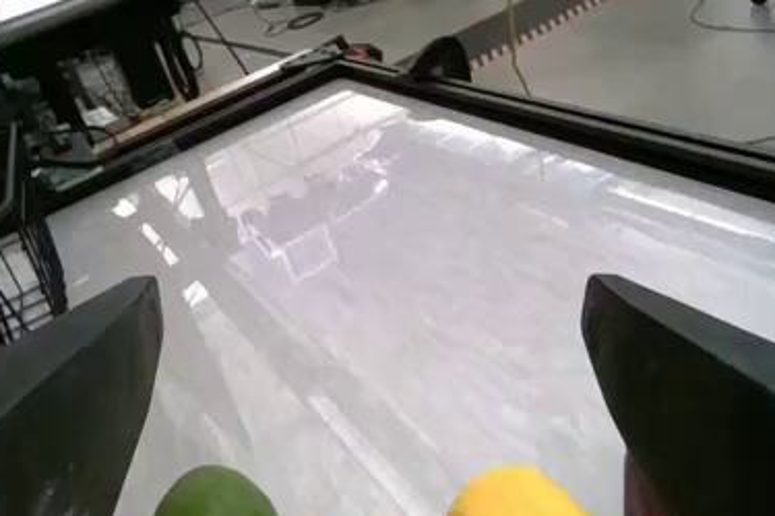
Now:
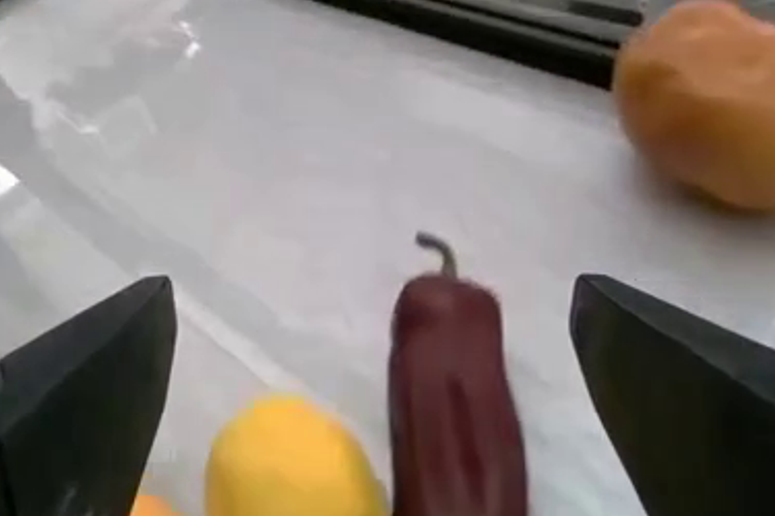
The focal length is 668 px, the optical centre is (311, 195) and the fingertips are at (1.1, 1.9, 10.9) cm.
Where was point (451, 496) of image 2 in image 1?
out of view
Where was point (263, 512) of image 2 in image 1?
out of view
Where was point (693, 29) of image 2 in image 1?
out of view
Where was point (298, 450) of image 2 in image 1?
[543, 514]
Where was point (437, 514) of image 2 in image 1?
out of view
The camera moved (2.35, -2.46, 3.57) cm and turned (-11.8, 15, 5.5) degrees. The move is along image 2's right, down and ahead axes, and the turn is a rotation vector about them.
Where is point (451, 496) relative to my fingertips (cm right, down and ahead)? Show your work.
In image 1: out of view, so can't triangulate
Estimated depth ≈ 17.7 cm
Right of the camera = (x - centre x) · depth / focal length = (451 - 311) · 17.7 / 668 = 3.7 cm
Down from the camera = (y - centre y) · depth / focal length = (496 - 195) · 17.7 / 668 = 8.0 cm
Offset = (right, down, depth) - fingertips = (3.7, 8.0, 17.7) - (1.1, 1.9, 10.9) = (2.6, 6.1, 6.8) cm
Is that point where the fingertips would close? no
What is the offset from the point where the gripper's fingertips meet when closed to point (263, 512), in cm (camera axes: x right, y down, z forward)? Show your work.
In image 1: out of view, so can't triangulate
Estimated depth ≈ 17.4 cm
Right of the camera = (x - centre x) · depth / focal length = (263 - 311) · 17.4 / 668 = -1.3 cm
Down from the camera = (y - centre y) · depth / focal length = (512 - 195) · 17.4 / 668 = 8.3 cm
Offset = (right, down, depth) - fingertips = (-1.3, 8.3, 17.4) - (1.1, 1.9, 10.9) = (-2.4, 6.4, 6.5) cm
Is that point where the fingertips would close? no
